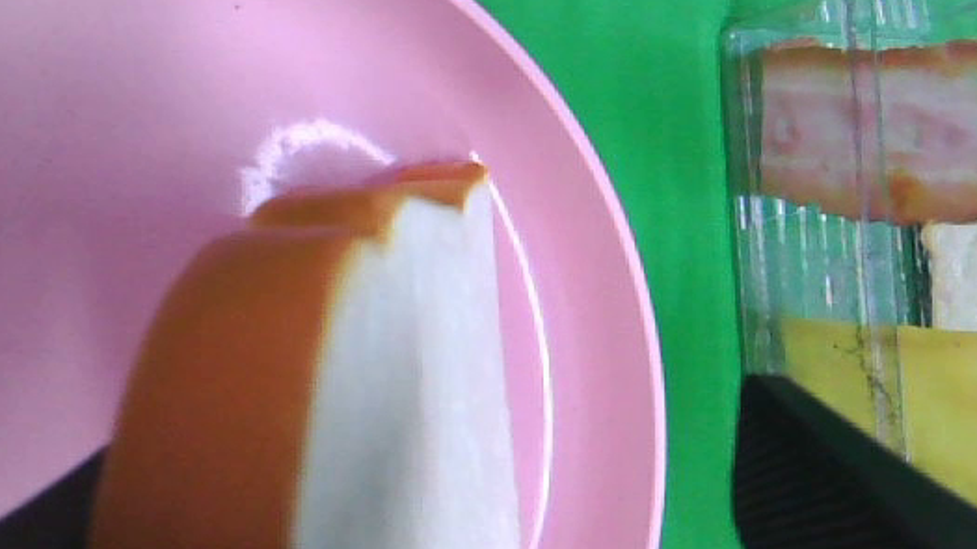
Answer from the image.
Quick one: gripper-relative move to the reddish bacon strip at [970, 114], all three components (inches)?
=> right 4.5, up 0.6 and forward 4.1
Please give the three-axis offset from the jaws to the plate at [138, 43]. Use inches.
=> left 2.4, up 1.6 and forward 2.6
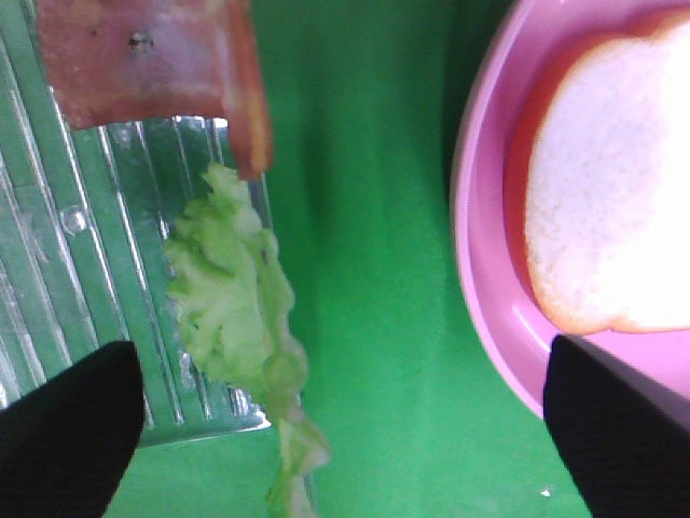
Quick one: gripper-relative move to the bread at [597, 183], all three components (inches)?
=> right 3.0, up 1.2 and forward 2.0
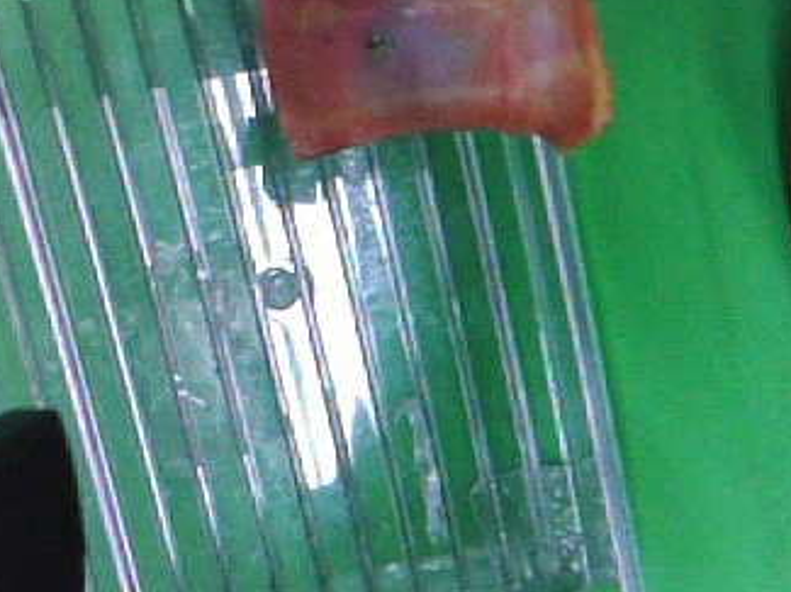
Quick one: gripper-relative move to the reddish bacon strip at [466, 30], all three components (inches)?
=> left 0.8, up 0.2 and forward 6.4
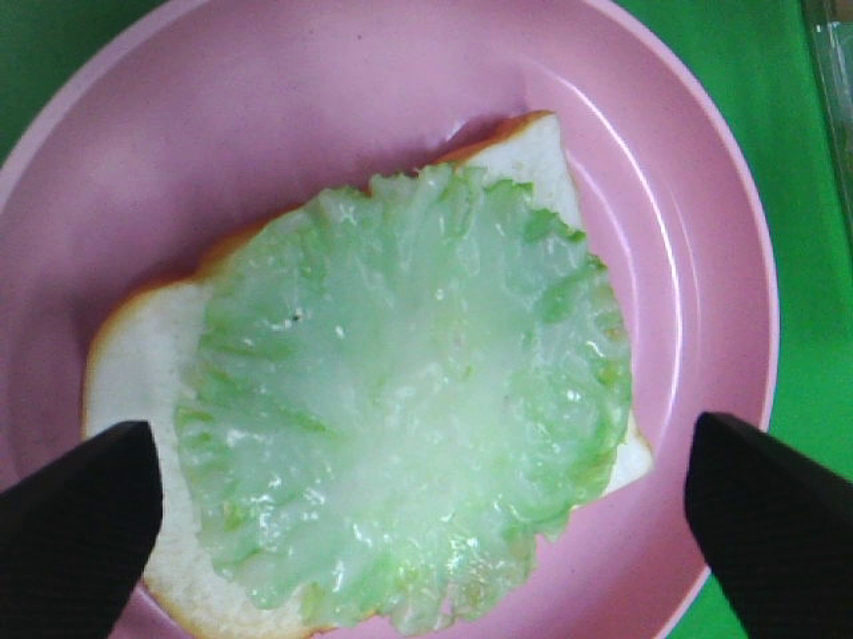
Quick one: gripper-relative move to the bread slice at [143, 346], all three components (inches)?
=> left 2.3, up 0.5 and forward 1.0
